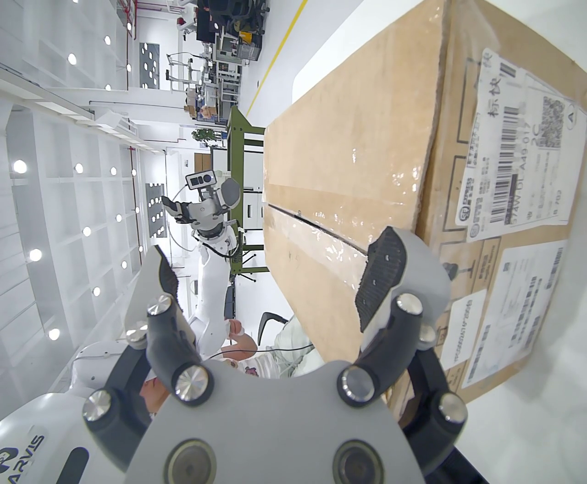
Is the distance from the camera to the point at 148,129 smaller than the distance from the camera to the point at 97,85? (Y/N)

N

In terms of depth, which comes first from the camera: the point at 185,102 or the point at 497,349?

point at 497,349

Compare the depth of the point at 165,120 and the point at 224,75; which is closer to the camera?

point at 224,75

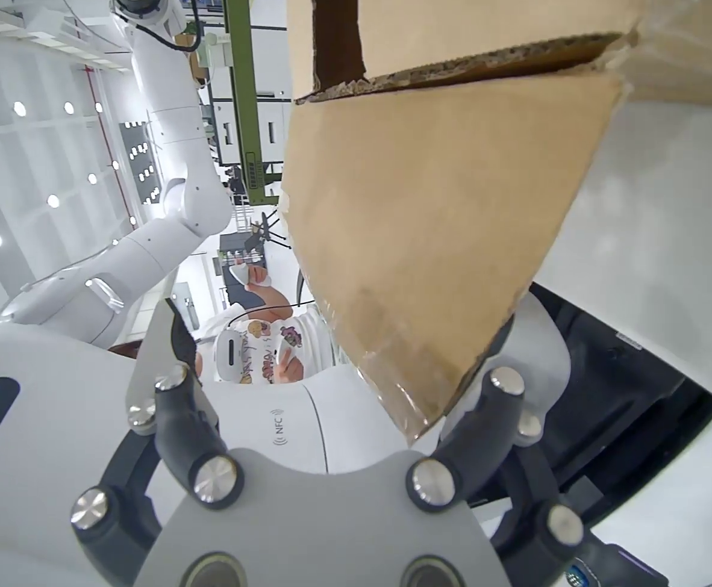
Is the distance from the camera to the point at 610,309 smaller than the distance from the camera to the point at 37,110? (Y/N)

Y

In terms of depth, which comes first from the camera: the point at 540,130 or the point at 441,249?

point at 540,130

Compare the depth of the point at 305,310 and the point at 88,139; which is closer to the camera?

point at 305,310

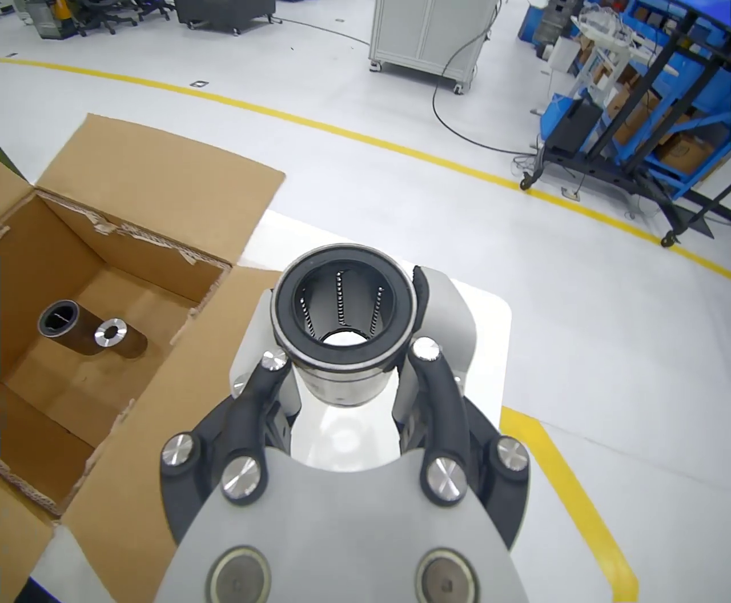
Is the distance from the camera to the point at 354,377 smaller than the distance from the camera to the point at 415,135? (Y/N)

Y

In terms of depth, which comes first from the camera: the point at 485,44 or the point at 398,49?

point at 398,49

Compare the depth of the point at 372,458 and the point at 69,122; which is closer to the camera?

point at 372,458

